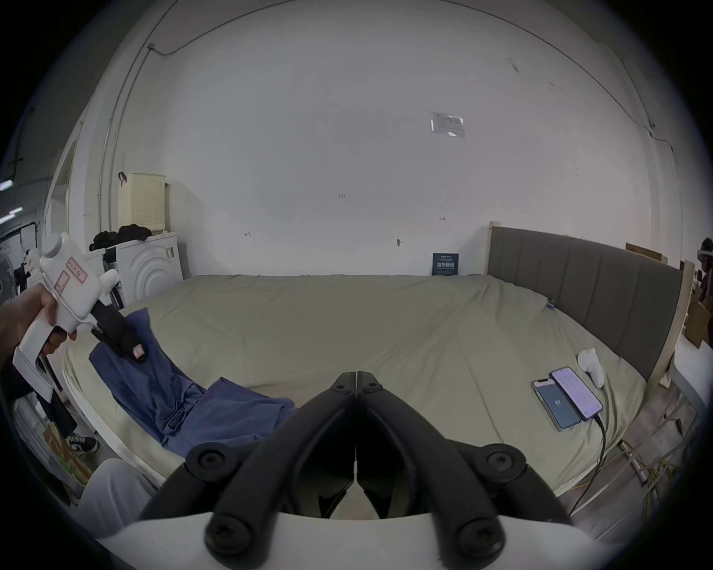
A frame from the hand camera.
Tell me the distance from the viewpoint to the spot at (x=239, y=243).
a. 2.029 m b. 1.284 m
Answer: b.
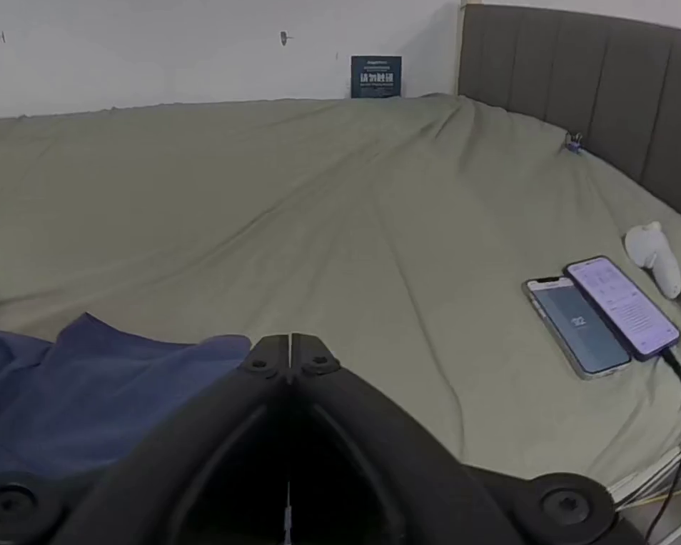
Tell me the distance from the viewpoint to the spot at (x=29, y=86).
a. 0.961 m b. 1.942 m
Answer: a.
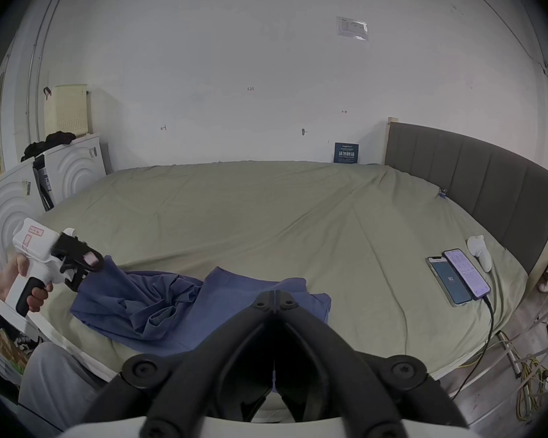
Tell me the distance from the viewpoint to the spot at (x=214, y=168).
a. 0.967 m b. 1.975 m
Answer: a.
